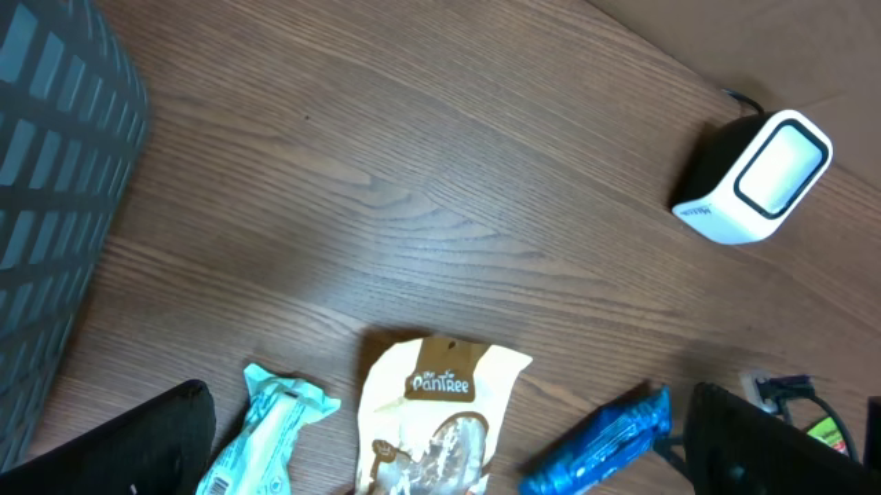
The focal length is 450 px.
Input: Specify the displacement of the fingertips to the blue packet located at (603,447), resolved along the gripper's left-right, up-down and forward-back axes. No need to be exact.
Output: 16 centimeters right, 30 centimeters down and 24 centimeters forward to reach the blue packet located at (603,447).
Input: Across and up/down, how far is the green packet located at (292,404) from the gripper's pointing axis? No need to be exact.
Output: The in-plane displacement from the gripper axis to the green packet located at (292,404) amounts to 12 centimeters left and 19 centimeters down.
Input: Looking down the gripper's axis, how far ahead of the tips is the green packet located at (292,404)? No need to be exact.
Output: Still 18 centimeters.
